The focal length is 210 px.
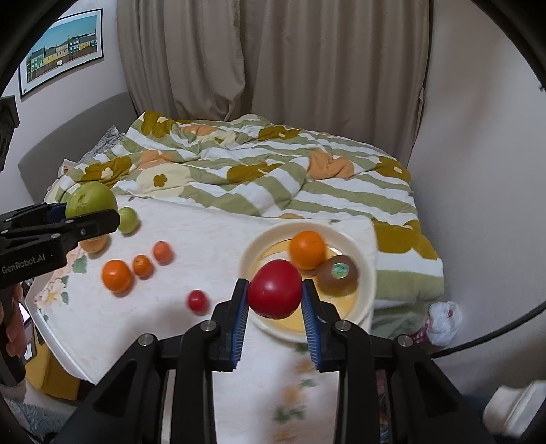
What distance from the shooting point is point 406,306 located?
1.552ft

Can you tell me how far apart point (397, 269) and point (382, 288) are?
2.27 inches

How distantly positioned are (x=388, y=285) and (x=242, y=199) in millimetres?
473

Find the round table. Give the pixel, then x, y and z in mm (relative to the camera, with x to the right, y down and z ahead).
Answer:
[212,239], at (-111, 11, 366)

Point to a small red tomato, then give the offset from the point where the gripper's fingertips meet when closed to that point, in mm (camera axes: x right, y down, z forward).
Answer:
(198, 301), offset (-104, 56, 133)

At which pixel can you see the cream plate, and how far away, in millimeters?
(365,273), 289 millimeters

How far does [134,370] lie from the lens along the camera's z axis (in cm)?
4.9

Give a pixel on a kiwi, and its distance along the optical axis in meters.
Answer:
(338, 275), 0.268 meters

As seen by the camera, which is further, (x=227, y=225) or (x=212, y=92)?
(x=212, y=92)

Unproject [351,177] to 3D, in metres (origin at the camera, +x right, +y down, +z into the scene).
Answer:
(0.331, -0.240, 0.831)

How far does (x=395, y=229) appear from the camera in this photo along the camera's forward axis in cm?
51.7

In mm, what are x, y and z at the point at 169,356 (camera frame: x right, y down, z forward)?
(-39, 46, 61)

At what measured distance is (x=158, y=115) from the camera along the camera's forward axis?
1.000 metres

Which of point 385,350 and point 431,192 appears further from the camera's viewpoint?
point 431,192

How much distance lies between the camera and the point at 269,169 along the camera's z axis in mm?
814

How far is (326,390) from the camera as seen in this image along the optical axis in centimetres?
20.0

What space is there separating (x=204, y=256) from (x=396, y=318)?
53.7cm

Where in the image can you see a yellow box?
(58, 376)

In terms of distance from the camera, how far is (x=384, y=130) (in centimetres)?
114.0

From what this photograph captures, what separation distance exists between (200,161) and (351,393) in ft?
3.362

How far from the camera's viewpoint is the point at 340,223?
1.288 feet

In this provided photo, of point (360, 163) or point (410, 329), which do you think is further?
point (360, 163)

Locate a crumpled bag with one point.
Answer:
(444, 323)
